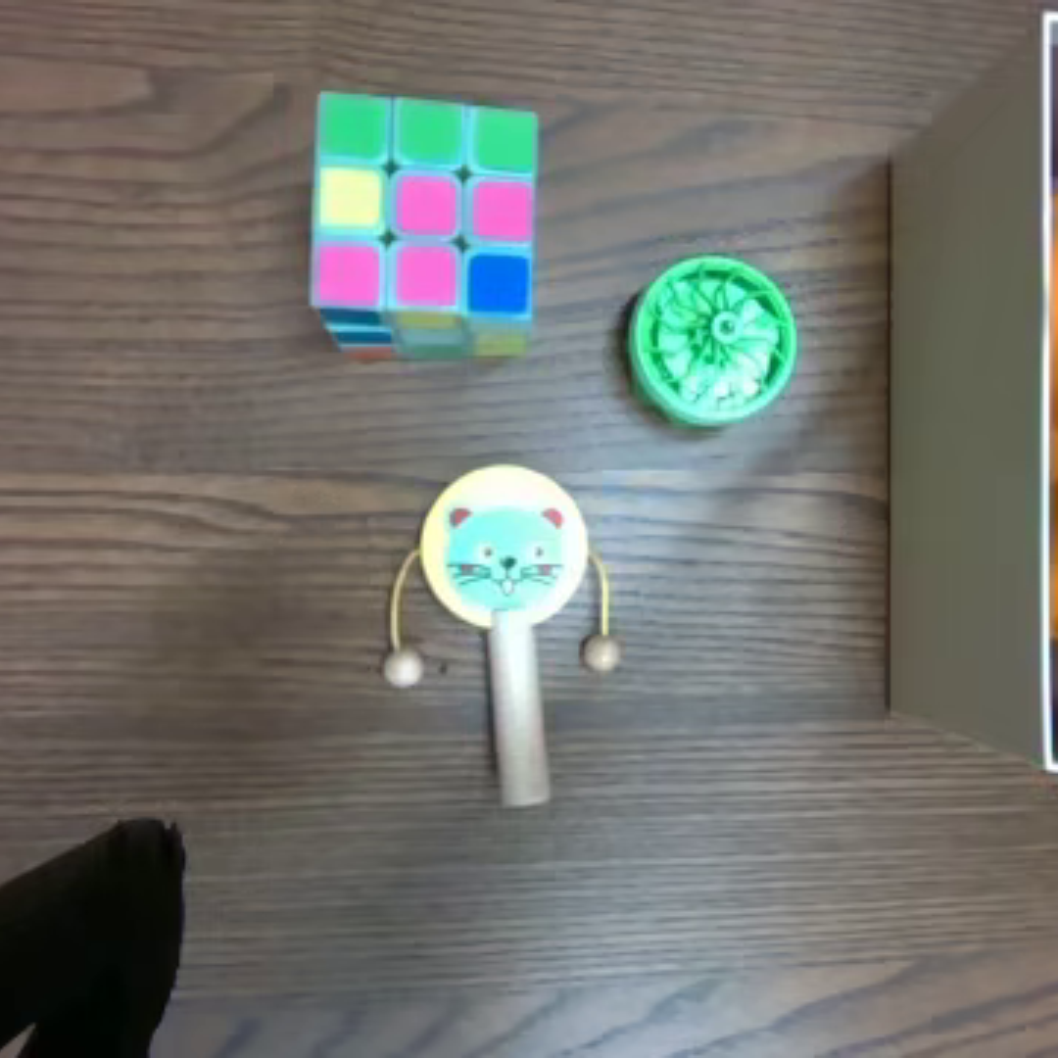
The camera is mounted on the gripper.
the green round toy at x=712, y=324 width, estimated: 52 millimetres
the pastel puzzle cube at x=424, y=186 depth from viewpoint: 247 millimetres
